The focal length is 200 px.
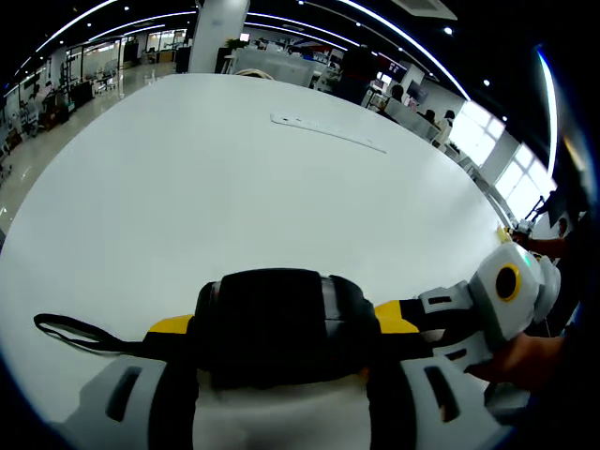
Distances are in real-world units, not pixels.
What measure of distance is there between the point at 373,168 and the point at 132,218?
38.8 centimetres

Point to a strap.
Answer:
[80, 329]

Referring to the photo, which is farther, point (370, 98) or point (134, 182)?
point (370, 98)

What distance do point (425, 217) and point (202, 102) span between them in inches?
20.76

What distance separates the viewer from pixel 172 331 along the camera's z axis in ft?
0.252

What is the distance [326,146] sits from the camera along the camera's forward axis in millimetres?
343

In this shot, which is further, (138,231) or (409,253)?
(409,253)

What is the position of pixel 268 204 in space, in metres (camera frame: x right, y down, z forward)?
(-0.025, -0.025, 0.204)

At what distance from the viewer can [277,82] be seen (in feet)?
2.362

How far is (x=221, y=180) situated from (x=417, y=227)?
11.42 inches

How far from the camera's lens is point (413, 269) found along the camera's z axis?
20.7 cm

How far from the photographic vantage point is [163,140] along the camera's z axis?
229 mm

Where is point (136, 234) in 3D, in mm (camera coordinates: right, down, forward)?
(-138, 5, 136)

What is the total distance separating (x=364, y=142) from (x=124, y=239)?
1.633 feet

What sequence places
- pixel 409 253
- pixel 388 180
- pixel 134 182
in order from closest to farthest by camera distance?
pixel 134 182 → pixel 409 253 → pixel 388 180

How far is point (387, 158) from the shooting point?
1.381ft

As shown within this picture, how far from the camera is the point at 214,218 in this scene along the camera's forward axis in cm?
17.3

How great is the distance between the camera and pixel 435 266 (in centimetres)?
22.6
